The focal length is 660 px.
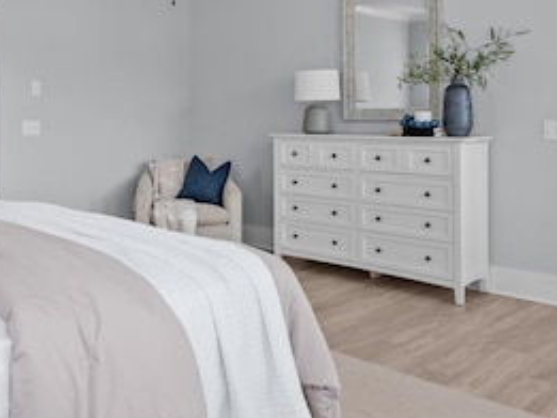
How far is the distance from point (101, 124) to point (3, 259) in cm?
386

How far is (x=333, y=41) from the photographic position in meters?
5.24

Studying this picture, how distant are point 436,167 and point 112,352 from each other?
3.32 meters

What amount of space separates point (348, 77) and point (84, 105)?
83.5 inches

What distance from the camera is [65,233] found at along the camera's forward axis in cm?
217

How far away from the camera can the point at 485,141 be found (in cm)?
461

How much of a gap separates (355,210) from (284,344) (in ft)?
9.77

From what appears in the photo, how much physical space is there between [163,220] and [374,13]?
2212 millimetres

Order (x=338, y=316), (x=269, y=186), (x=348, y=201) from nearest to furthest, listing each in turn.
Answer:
(x=338, y=316) → (x=348, y=201) → (x=269, y=186)

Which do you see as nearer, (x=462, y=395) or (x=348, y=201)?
(x=462, y=395)

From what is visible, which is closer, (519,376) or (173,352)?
(173,352)

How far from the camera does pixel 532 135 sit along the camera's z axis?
14.8 ft

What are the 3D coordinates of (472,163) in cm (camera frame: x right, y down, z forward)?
(118, -32, 451)

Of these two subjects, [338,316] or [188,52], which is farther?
[188,52]

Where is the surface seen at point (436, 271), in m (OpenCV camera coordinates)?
(0.95, 0.37, 4.56)

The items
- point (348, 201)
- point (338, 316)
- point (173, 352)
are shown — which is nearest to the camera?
point (173, 352)

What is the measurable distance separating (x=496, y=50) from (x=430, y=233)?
49.5 inches

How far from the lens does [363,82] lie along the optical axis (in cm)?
515

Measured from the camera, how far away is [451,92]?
4494 millimetres

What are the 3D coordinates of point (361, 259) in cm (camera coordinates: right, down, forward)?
(53, 32, 487)

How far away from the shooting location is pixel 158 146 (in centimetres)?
596

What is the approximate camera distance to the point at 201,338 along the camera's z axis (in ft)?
5.73

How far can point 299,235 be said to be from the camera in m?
5.16
